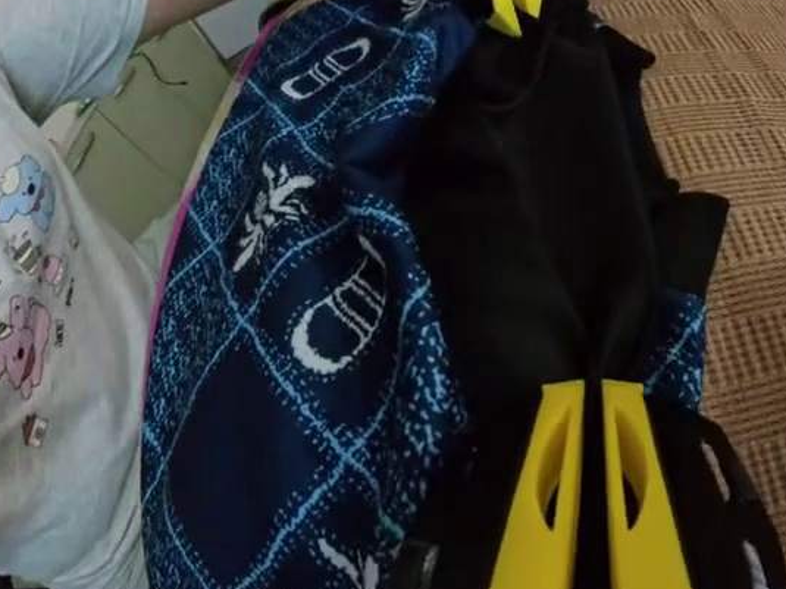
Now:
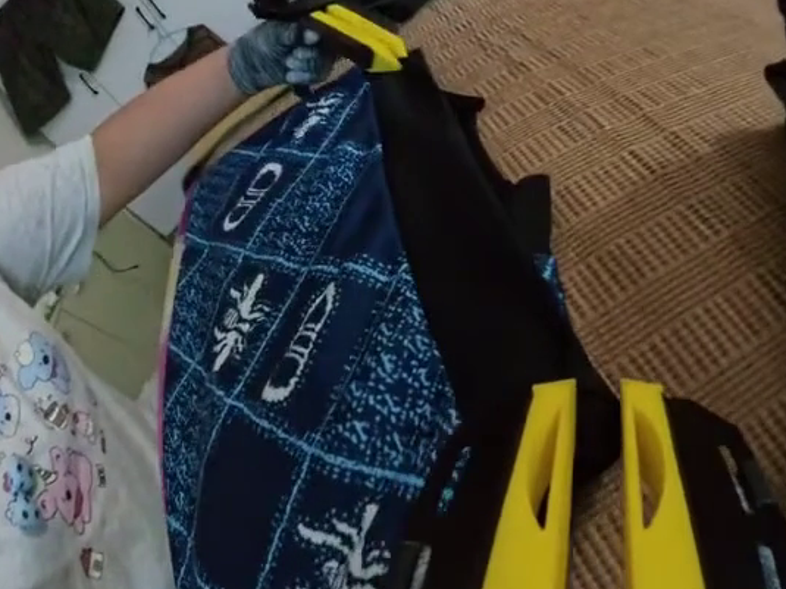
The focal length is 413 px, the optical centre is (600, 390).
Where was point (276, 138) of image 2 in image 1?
[378, 7]
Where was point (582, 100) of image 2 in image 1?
[767, 113]
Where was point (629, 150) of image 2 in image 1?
out of view
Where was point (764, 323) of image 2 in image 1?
out of view
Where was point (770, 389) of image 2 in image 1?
out of view
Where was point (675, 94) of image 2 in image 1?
out of view
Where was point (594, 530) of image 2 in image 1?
out of view
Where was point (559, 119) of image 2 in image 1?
[738, 124]
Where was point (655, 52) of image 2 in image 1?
out of view
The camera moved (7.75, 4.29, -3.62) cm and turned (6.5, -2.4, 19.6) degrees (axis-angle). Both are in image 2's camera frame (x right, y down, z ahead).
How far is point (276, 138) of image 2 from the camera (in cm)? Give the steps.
Match in image 1: (378, 7)
Lens distortion: too large to triangulate
Depth ≈ 35.9 cm
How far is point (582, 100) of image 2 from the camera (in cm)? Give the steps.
Match in image 1: (767, 113)
Lens distortion: too large to triangulate
Depth ≈ 30.3 cm
